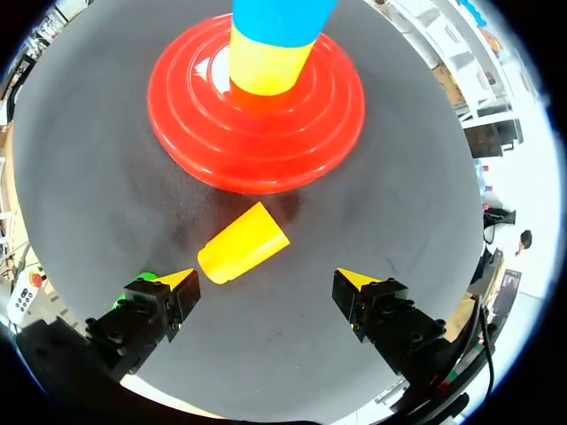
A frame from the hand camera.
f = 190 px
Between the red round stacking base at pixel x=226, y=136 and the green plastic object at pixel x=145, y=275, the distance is 0.12 m.
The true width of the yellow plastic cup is 0.03 m.
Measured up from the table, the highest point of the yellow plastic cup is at 0.03 m.
